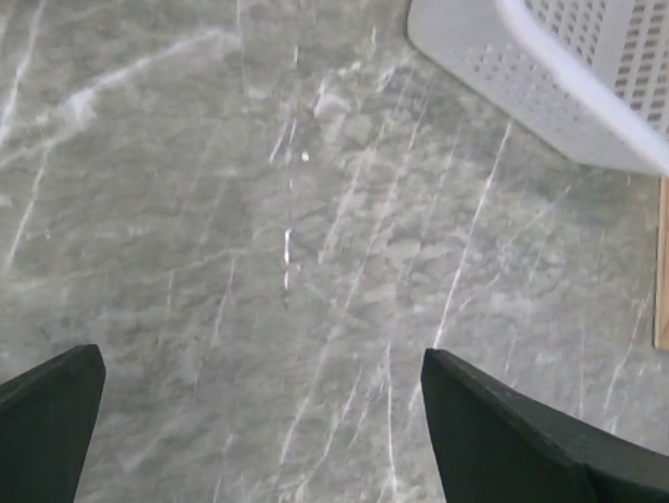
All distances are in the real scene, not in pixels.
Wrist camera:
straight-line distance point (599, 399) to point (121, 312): 16 inches.
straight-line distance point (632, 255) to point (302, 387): 14 inches.
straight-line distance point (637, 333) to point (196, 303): 17 inches.
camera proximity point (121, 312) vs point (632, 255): Point (121, 312).
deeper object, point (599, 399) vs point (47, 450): Point (599, 399).
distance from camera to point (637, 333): 21 inches.
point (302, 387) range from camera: 13 inches.
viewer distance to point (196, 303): 11 inches.
